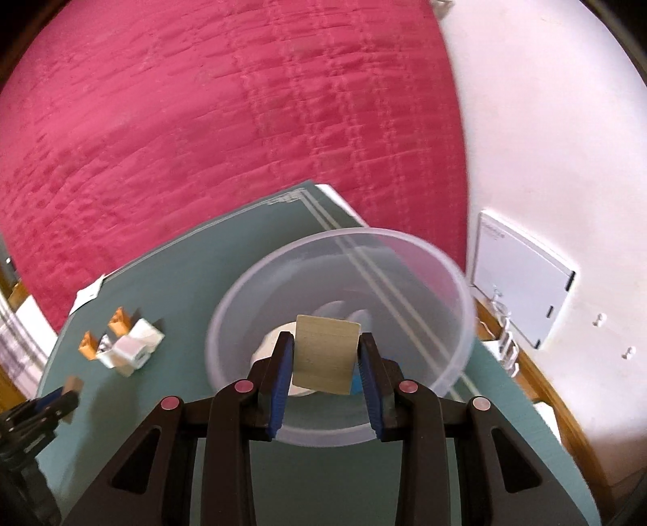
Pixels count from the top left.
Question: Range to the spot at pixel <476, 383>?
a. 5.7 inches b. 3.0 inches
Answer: a. 5.7 inches

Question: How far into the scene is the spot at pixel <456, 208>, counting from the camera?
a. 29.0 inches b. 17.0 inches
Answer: a. 29.0 inches

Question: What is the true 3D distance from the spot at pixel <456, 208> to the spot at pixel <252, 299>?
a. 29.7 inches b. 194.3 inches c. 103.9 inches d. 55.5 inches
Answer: a. 29.7 inches

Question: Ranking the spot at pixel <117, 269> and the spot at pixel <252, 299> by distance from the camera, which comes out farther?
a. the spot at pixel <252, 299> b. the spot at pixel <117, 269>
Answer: b. the spot at pixel <117, 269>

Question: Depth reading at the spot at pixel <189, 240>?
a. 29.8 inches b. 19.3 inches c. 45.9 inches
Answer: b. 19.3 inches

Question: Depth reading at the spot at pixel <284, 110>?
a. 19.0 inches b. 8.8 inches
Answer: a. 19.0 inches

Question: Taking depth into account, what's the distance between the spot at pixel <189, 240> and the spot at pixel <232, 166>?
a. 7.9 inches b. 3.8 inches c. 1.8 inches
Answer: a. 7.9 inches

